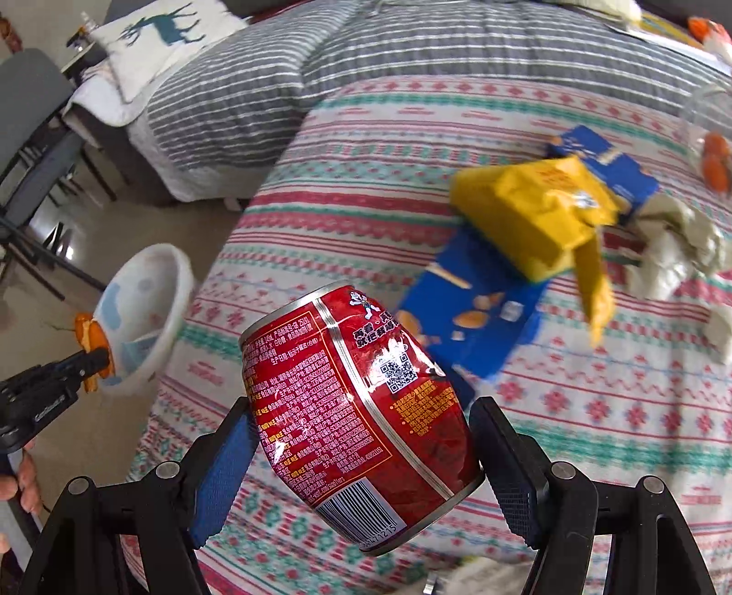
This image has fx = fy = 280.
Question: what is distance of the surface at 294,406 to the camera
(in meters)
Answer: 0.089

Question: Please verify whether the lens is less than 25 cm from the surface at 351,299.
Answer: Yes.

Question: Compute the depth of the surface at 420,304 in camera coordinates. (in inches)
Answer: 7.4

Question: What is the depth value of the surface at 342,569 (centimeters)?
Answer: 14.1

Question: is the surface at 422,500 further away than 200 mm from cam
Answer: No.

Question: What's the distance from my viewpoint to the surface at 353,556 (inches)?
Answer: 5.7

